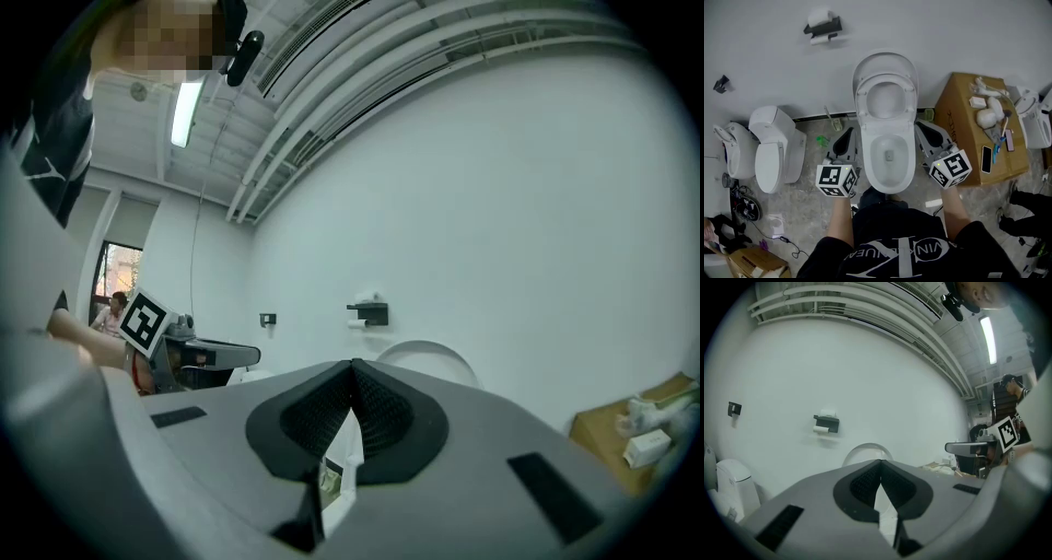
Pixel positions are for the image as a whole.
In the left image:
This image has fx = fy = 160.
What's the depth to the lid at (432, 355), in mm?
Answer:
Close to 397 millimeters.
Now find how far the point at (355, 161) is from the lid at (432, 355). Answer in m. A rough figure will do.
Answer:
It's about 1.27 meters.
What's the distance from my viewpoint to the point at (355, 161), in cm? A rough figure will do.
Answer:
Depth: 107 centimeters.
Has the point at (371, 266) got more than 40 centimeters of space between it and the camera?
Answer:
yes
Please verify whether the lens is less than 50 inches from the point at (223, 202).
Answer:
no
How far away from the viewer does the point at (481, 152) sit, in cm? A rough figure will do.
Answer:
The point at (481, 152) sits about 51 centimeters away.
